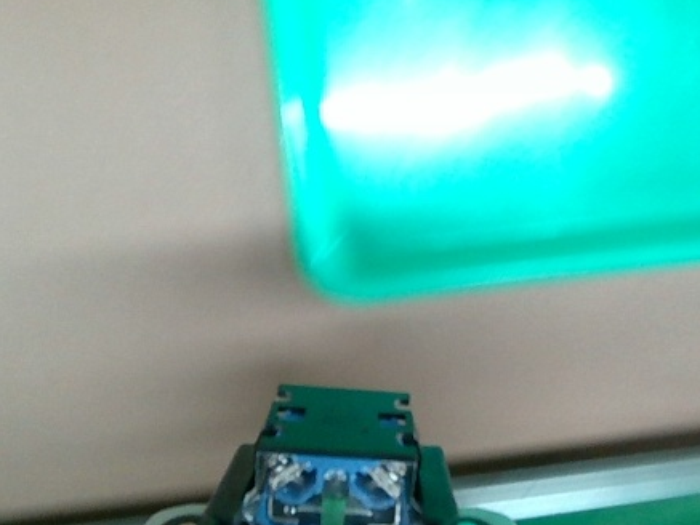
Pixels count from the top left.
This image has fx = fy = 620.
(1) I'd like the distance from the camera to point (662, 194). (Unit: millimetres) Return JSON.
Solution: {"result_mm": 301}
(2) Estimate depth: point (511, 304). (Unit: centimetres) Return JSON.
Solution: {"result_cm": 31.3}
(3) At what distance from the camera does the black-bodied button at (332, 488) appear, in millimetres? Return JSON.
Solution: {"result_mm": 120}
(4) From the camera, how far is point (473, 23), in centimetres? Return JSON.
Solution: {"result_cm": 29.4}
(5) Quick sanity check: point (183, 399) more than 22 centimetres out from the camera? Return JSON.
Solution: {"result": true}
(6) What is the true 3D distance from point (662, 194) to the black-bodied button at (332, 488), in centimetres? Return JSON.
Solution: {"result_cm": 25.4}
